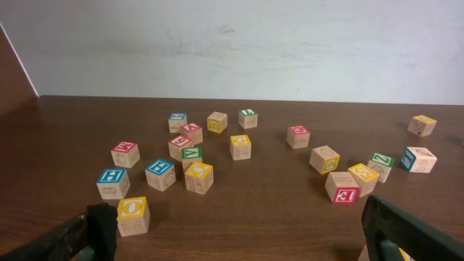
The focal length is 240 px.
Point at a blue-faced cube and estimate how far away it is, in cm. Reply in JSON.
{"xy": [160, 172], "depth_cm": 32.5}
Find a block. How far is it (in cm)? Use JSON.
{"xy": [133, 207], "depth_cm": 27.1}
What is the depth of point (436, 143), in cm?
45.4
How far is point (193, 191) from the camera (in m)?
0.336
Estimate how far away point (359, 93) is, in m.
0.606
